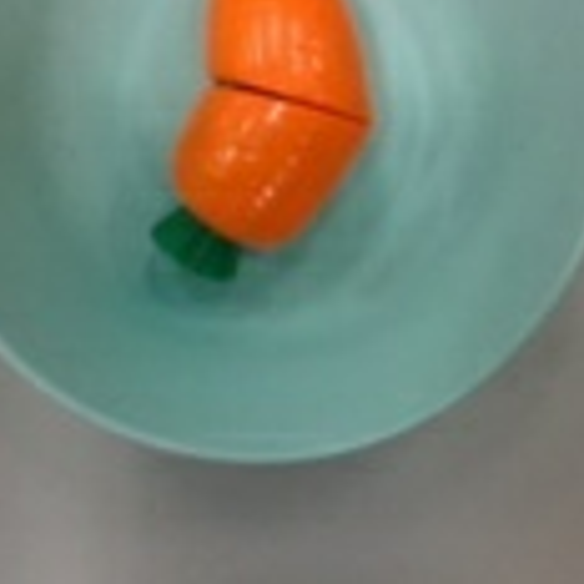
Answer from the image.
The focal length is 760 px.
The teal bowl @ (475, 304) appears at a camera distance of 16.5 cm.
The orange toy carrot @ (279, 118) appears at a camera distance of 15.2 cm.
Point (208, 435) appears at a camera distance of 15.8 cm.
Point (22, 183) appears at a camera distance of 17.2 cm.
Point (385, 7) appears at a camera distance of 18.0 cm.
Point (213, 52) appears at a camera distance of 15.8 cm.
